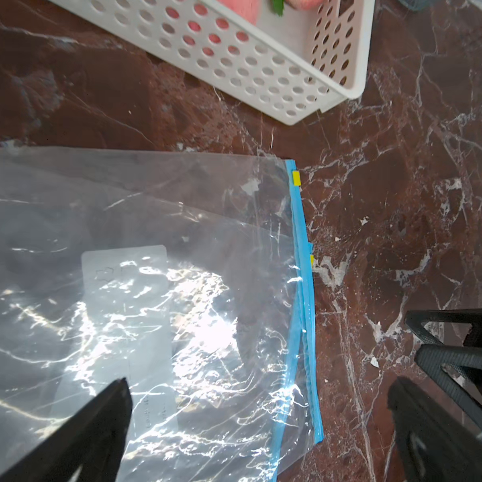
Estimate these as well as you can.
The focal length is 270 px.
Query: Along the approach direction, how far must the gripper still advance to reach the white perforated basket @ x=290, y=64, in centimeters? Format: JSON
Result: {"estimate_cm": 16.5}
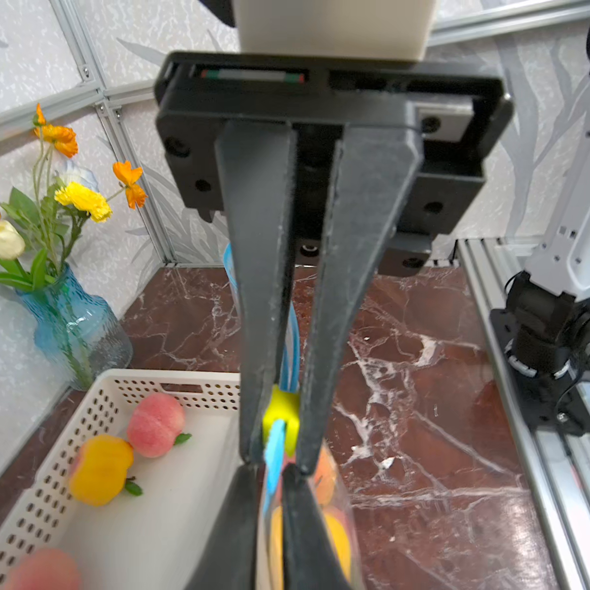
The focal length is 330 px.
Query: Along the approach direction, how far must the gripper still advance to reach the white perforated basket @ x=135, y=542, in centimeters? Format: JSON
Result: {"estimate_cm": 16.5}
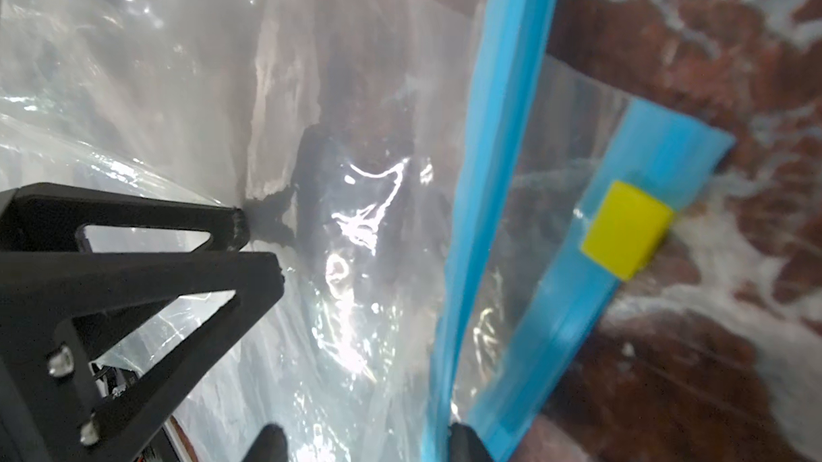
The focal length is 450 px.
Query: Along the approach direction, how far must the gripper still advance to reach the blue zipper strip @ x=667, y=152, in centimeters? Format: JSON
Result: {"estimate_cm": 0.6}
